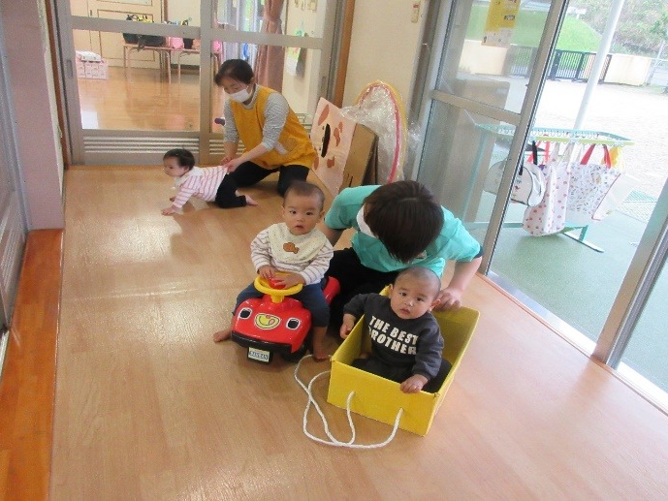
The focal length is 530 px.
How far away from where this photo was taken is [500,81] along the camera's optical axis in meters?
2.66

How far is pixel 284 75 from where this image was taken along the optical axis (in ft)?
12.8

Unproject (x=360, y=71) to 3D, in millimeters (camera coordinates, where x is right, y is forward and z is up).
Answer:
(178, 3607, 1214)

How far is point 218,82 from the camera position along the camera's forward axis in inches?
118

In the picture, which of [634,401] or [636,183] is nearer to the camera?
[634,401]

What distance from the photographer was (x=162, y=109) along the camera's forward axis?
4.83m

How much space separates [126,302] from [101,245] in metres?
0.55

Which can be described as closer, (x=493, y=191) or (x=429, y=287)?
(x=429, y=287)

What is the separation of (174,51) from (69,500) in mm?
3412

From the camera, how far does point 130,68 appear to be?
5010 millimetres

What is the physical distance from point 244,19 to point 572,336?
283 cm

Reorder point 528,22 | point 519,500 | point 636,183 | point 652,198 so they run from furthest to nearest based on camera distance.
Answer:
point 652,198
point 636,183
point 528,22
point 519,500

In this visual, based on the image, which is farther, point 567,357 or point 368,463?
point 567,357

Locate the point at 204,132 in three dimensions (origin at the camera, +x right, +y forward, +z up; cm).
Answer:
(-90, 375, 83)

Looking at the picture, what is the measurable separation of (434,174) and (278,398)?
1982 millimetres

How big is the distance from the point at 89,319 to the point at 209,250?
72 centimetres

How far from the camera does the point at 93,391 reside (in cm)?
159

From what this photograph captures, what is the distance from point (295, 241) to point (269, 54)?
234cm

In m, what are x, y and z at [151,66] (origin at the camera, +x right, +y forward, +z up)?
(-1.66, 4.94, 1.68)

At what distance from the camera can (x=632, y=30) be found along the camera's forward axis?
312cm

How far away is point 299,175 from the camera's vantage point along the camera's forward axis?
3.36m

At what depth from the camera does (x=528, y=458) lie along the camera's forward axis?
59.6 inches

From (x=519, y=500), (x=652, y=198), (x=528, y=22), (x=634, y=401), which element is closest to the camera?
(x=519, y=500)
